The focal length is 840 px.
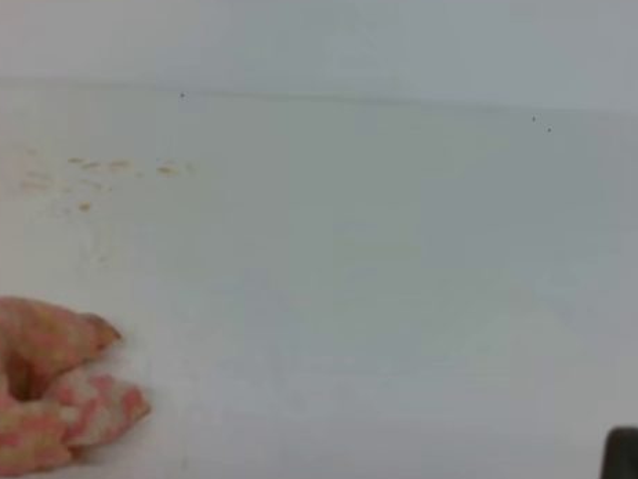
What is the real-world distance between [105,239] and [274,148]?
141mm

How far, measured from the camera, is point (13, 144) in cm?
52.4

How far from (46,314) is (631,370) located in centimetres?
26.3

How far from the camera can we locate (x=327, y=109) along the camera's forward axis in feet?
1.944

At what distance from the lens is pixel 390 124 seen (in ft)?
1.900

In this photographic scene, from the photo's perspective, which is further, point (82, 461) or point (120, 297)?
point (120, 297)

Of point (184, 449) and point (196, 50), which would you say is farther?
point (196, 50)

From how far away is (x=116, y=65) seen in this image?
596mm

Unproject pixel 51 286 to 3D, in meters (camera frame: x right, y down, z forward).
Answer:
(-0.129, 0.023, 0.407)

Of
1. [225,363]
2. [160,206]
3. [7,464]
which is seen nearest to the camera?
[7,464]

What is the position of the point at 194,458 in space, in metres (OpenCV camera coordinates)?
(-0.048, 0.085, 0.323)

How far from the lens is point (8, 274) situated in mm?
413

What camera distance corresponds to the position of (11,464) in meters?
0.296

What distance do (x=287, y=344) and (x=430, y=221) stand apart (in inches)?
5.46

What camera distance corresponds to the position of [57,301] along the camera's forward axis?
0.397 meters

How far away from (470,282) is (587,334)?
0.063 metres

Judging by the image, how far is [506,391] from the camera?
37.0cm

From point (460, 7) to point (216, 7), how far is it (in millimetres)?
165

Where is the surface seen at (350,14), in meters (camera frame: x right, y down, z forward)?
(0.021, -0.153, 0.580)

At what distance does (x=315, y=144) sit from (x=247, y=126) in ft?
0.162

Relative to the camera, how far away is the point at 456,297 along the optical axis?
1.386ft

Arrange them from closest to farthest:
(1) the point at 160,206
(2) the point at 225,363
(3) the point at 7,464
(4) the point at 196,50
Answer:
(3) the point at 7,464
(2) the point at 225,363
(1) the point at 160,206
(4) the point at 196,50

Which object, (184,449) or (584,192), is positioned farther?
(584,192)
